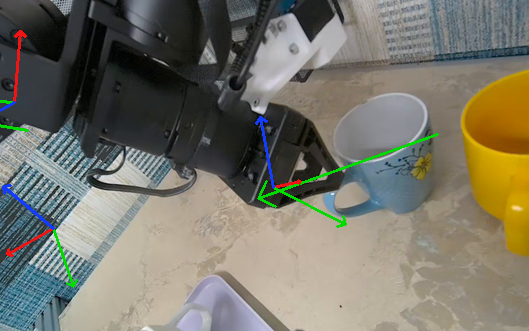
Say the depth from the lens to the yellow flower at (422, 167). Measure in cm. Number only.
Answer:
29.2
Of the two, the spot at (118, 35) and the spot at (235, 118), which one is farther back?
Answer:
spot at (235, 118)
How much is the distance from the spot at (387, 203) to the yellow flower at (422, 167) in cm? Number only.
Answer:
5.5
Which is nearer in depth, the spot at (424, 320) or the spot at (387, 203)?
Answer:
spot at (424, 320)
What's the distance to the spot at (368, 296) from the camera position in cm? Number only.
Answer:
31.3
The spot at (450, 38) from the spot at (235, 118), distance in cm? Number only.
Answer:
39.9
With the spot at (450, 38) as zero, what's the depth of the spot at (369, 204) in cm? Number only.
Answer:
-12.2
